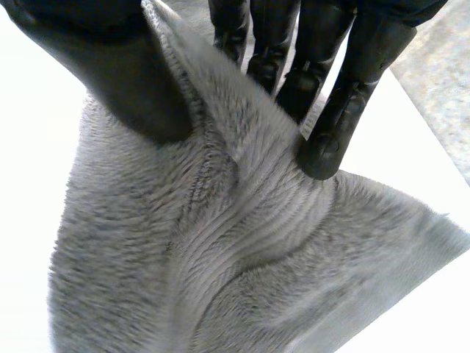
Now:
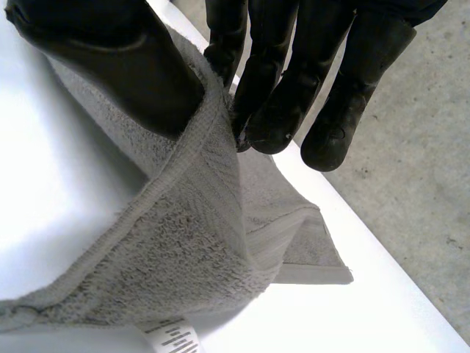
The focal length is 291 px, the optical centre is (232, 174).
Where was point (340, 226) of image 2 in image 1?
[427, 180]
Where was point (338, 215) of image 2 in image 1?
[429, 168]
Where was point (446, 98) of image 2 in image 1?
out of view
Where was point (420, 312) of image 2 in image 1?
out of view
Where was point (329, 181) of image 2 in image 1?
[430, 127]
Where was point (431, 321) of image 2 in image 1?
out of view
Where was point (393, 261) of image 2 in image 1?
out of view
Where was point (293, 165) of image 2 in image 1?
[386, 110]
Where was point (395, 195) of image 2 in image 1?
out of view
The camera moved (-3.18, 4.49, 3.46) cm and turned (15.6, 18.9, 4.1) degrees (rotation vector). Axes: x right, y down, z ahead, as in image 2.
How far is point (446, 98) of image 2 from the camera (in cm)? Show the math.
In image 1: out of view, so can't triangulate
Depth by eye ≈ 54.6 cm
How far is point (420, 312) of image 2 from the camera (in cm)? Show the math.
In image 1: out of view, so can't triangulate
Depth by eye ≈ 50.3 cm
